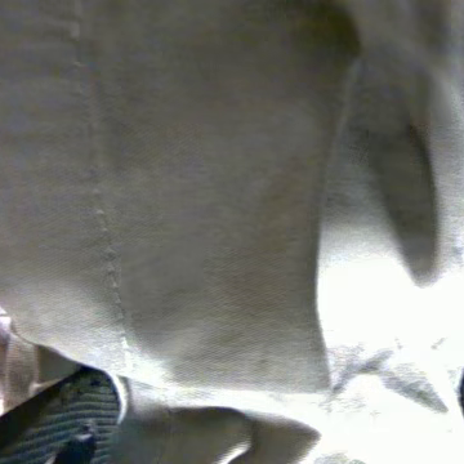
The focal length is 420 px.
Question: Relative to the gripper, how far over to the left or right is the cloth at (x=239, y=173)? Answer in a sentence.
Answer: Lining my fingers up with the cloth at (x=239, y=173) takes a sideways move of 10 mm left.

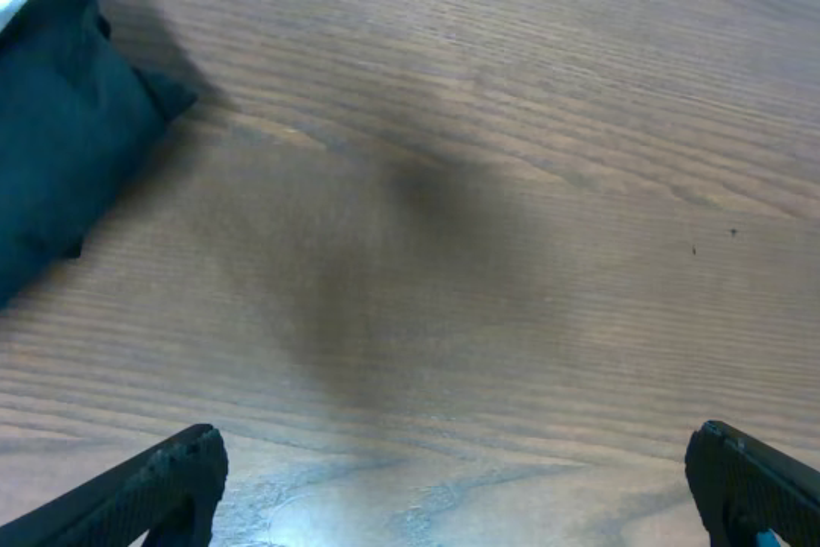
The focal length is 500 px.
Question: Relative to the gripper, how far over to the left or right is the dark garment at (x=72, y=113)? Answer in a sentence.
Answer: Lining my fingers up with the dark garment at (x=72, y=113) takes a sideways move of 162 mm left.

